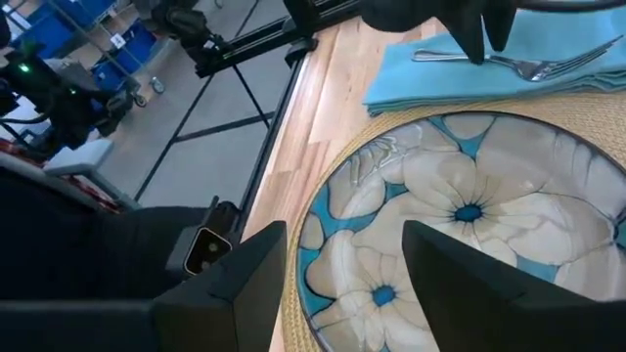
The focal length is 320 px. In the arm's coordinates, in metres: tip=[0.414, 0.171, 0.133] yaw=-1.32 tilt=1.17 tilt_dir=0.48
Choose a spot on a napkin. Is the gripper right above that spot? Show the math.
Napkin: at (551, 35)
Going straight down, the gripper lands at: (429, 337)
Offset right in the image ~ 0.162 m
Offset up in the image ~ 0.219 m
Image right, in the arm's axes = (cos(yaw), sin(yaw)) = (cos(-1.32), sin(-1.32)) = (0.248, -0.969)
Image up, in the arm's axes = (-sin(yaw), cos(yaw)) = (0.969, 0.248)
Move = offset right * image right + offset up * image up = 0.162 * (0.248, -0.969) + 0.219 * (0.969, 0.248) = (0.252, -0.103) m
New position = tip + move = (0.414, 0.171) + (0.252, -0.103) = (0.666, 0.068) m
Length of the move = sqrt(0.252**2 + (-0.103)**2) = 0.272 m
Lined up (within 0.02 m)? 0.272 >= 0.02, so no
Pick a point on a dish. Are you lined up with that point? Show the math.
Dish: at (485, 174)
Going straight down, the gripper lands at: (429, 337)
Offset right in the image ~ 0.067 m
Offset up in the image ~ 0.100 m
Image right, in the arm's axes = (cos(yaw), sin(yaw)) = (cos(-1.32), sin(-1.32)) = (0.248, -0.969)
Image up, in the arm's axes = (-sin(yaw), cos(yaw)) = (0.969, 0.248)
Move = offset right * image right + offset up * image up = 0.067 * (0.248, -0.969) + 0.100 * (0.969, 0.248) = (0.114, -0.040) m
New position = tip + move = (0.414, 0.171) + (0.114, -0.040) = (0.528, 0.131) m
Length of the move = sqrt(0.114**2 + (-0.040)**2) = 0.121 m
Lined up (within 0.02 m)? 0.121 >= 0.02, so no
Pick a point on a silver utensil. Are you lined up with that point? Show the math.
Silver utensil: at (535, 69)
Going straight down, the gripper lands at: (429, 337)
Offset right in the image ~ 0.136 m
Offset up in the image ~ 0.185 m
Image right, in the arm's axes = (cos(yaw), sin(yaw)) = (cos(-1.32), sin(-1.32)) = (0.248, -0.969)
Image up, in the arm's axes = (-sin(yaw), cos(yaw)) = (0.969, 0.248)
Move = offset right * image right + offset up * image up = 0.136 * (0.248, -0.969) + 0.185 * (0.969, 0.248) = (0.213, -0.086) m
New position = tip + move = (0.414, 0.171) + (0.213, -0.086) = (0.627, 0.085) m
Length of the move = sqrt(0.213**2 + (-0.086)**2) = 0.230 m
Lined up (within 0.02 m)? 0.230 >= 0.02, so no
